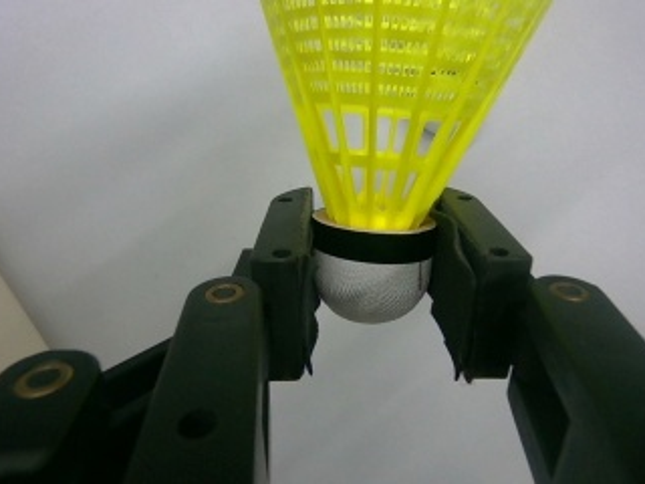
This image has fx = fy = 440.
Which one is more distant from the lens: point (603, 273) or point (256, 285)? point (603, 273)
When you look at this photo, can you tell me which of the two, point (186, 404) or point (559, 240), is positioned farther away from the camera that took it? point (559, 240)
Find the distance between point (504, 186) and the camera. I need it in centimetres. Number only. 18.7
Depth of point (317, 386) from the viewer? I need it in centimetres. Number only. 17.4
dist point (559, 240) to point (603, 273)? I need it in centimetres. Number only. 2.4
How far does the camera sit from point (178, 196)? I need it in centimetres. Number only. 17.9
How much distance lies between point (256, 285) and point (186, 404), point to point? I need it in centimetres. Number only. 2.8
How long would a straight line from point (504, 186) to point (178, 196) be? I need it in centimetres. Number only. 13.8
